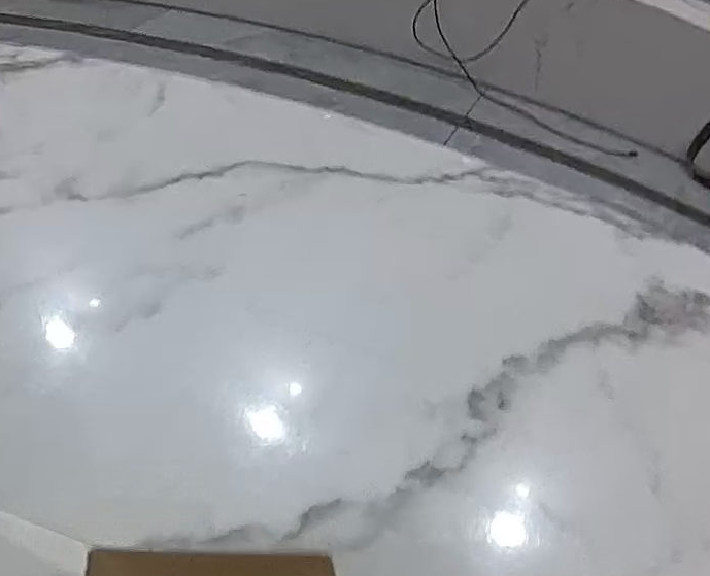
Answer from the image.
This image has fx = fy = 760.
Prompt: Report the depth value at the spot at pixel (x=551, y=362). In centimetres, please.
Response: About 36cm

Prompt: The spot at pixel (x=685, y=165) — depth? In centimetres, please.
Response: About 155cm

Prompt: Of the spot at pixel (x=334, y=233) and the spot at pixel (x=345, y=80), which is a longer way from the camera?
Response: The spot at pixel (x=345, y=80)

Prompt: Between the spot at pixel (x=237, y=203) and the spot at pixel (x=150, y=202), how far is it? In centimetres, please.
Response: About 5cm

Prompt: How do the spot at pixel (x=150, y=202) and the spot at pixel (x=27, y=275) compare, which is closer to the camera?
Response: The spot at pixel (x=27, y=275)

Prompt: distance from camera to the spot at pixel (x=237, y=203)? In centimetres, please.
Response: About 43cm

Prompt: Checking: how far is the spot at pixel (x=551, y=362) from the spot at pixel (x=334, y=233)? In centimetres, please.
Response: About 13cm

